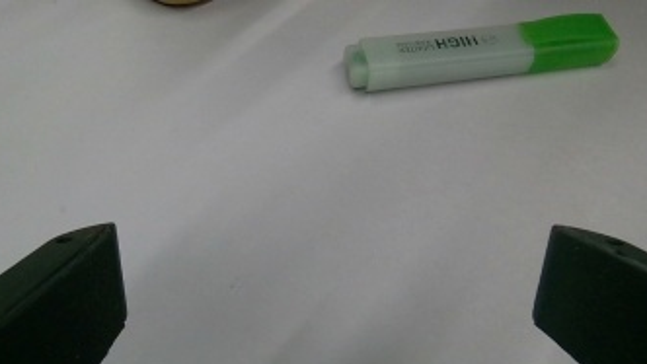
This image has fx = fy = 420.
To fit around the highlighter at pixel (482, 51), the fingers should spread 0.9 inches.
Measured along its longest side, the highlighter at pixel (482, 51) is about 4.8 inches.
